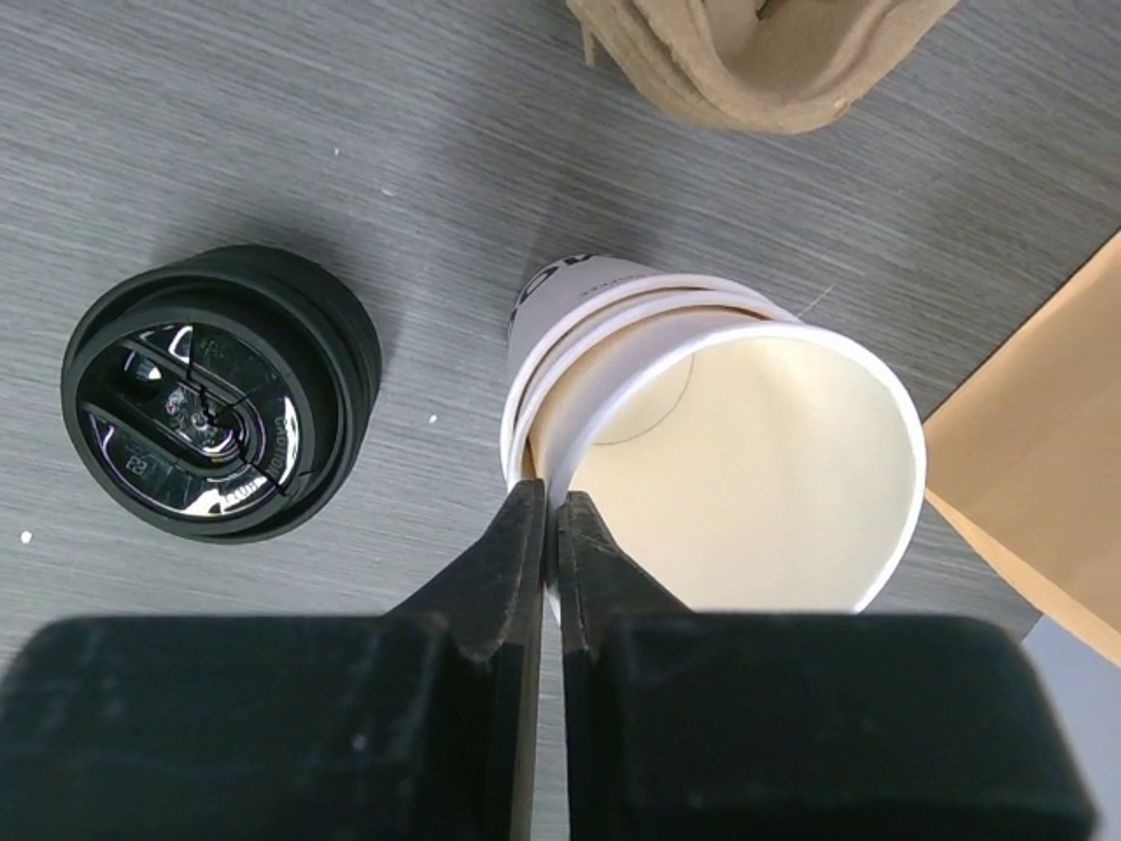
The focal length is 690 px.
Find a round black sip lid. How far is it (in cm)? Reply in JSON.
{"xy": [223, 372], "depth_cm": 19.6}
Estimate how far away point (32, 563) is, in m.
0.284
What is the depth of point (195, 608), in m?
0.305
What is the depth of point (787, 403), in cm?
19.0
